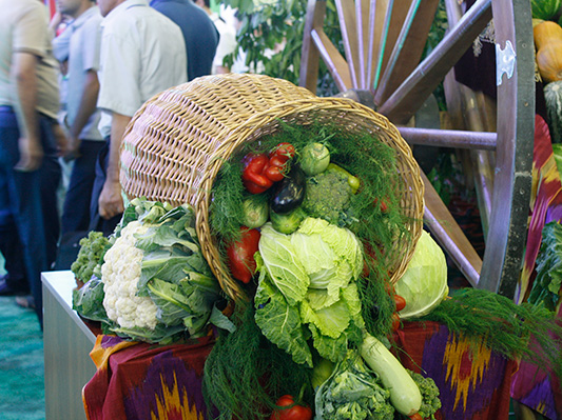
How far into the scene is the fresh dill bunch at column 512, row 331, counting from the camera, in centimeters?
Roughly 180.1cm from the viewpoint.
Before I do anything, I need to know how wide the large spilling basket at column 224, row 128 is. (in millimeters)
Just about 448mm.
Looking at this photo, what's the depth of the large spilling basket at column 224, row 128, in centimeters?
Its depth is about 169.5cm.
